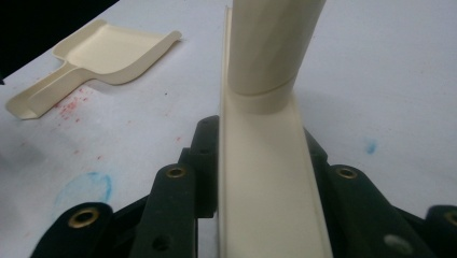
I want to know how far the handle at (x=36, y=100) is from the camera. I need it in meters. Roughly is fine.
0.25
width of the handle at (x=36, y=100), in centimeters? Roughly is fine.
3
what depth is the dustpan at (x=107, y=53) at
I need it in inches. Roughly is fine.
12
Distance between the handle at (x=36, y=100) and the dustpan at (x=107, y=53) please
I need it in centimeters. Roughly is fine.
11
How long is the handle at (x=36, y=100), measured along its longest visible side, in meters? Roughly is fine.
0.09
